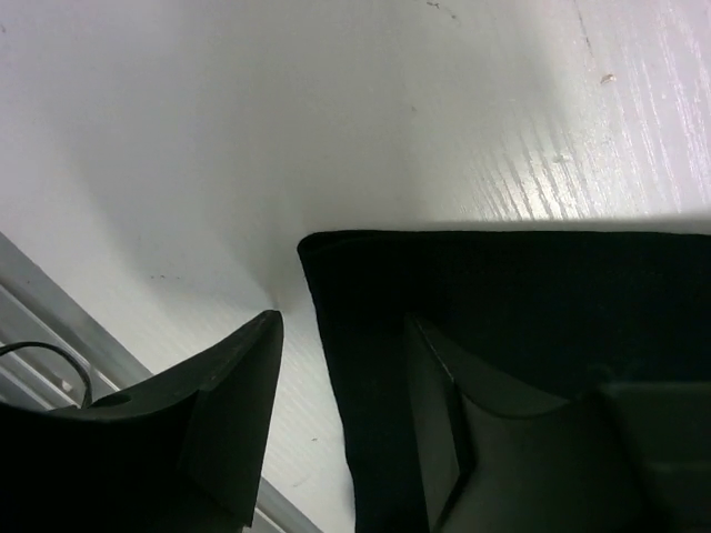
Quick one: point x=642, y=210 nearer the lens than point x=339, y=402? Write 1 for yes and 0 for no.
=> 1
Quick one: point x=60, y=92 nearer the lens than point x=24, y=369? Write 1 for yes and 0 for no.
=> 1
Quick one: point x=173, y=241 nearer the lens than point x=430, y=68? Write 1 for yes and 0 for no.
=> 0
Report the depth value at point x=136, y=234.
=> It's roughly 0.14 m from the lens.
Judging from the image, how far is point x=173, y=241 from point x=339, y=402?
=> ~0.08 m
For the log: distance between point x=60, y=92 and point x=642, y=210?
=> Just about 0.17 m.
